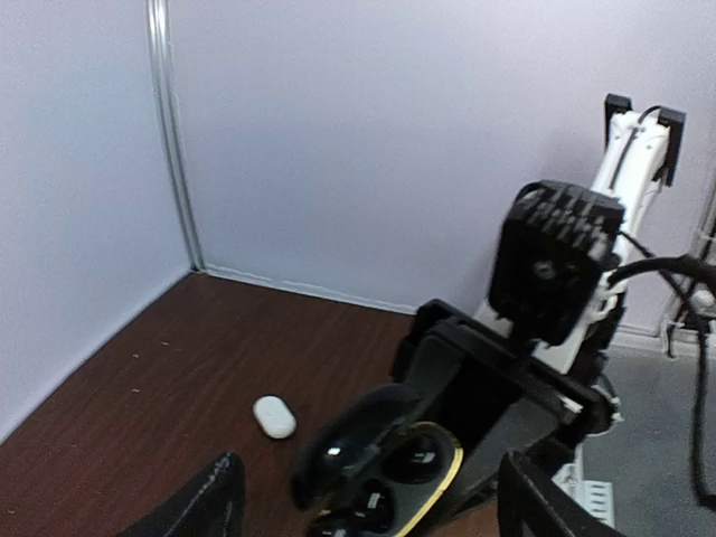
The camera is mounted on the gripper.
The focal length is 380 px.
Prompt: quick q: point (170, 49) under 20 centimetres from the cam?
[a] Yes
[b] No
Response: b

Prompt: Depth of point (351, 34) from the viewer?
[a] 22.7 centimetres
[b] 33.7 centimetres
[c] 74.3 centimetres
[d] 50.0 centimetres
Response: d

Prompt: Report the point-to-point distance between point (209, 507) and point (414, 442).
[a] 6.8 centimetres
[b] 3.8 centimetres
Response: a

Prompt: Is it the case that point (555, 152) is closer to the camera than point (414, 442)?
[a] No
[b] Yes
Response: a

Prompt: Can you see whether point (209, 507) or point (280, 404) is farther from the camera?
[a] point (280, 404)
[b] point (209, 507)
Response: a

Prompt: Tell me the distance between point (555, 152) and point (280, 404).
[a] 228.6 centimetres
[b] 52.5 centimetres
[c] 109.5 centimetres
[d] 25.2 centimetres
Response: b

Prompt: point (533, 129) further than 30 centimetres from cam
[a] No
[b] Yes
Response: b

